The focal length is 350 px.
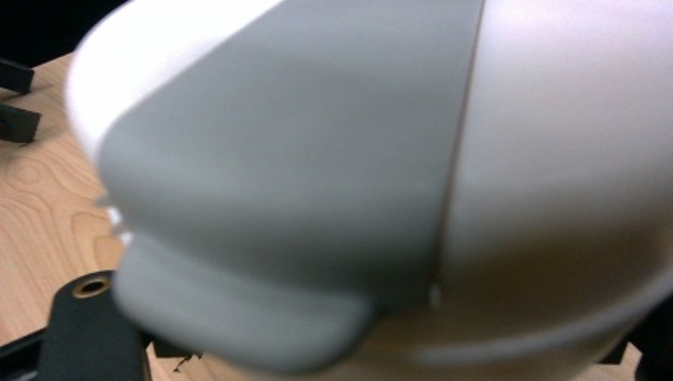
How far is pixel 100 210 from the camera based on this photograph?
0.192m

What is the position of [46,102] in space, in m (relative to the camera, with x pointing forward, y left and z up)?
(0.287, 0.242, 0.073)

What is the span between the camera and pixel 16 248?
178 mm

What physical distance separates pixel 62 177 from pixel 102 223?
0.061 metres

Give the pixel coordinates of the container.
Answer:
(381, 183)

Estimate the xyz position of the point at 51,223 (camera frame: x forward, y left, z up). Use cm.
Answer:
(18.8, 15.6, -1.8)

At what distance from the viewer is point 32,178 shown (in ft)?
0.711

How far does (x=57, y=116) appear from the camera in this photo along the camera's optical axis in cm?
26.8

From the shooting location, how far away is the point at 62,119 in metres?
0.264

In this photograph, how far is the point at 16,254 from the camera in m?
0.175

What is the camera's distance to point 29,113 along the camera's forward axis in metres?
0.232

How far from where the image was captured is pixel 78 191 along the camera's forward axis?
204 millimetres
